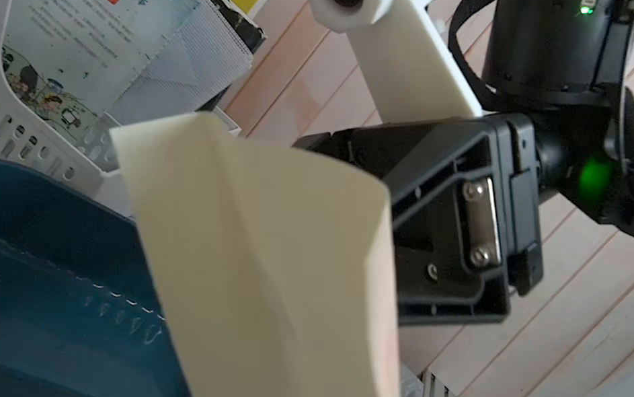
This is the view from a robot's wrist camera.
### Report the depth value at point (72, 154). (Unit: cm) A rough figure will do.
The camera is 40 centimetres from point (72, 154).

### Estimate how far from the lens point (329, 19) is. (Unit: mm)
It's 175 millimetres away.

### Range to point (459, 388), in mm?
Roughly 729 millimetres.

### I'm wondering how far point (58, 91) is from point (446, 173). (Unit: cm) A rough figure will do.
My estimate is 39 centimetres.

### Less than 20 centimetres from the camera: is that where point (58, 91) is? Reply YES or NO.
NO

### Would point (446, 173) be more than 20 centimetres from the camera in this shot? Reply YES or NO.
NO

